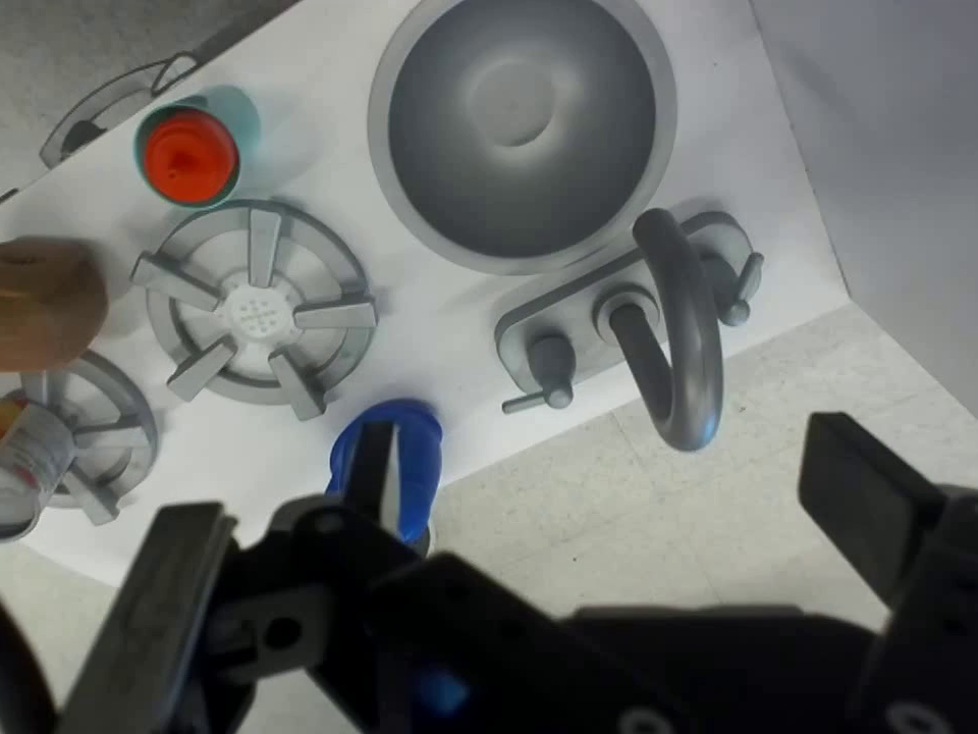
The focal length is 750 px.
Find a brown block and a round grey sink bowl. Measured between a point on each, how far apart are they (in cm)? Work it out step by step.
Brown block: pixel (24, 304), depth: about 37.2 cm
Round grey sink bowl: pixel (379, 134), depth: about 40.7 cm
Gap across the image: about 19.7 cm
Depth gap = 40.7 - 37.2 = 3.5 cm
Total distance = sqrt(gap across the image^2 + depth gap^2) = sqrt(19.7^2 + 3.5^2) = 20.0 cm
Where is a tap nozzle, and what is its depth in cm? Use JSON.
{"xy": [697, 351], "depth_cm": 29.8}
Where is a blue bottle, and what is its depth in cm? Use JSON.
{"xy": [422, 449], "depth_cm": 45.8}
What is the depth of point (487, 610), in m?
0.087
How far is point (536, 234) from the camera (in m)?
0.441
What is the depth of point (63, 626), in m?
1.229
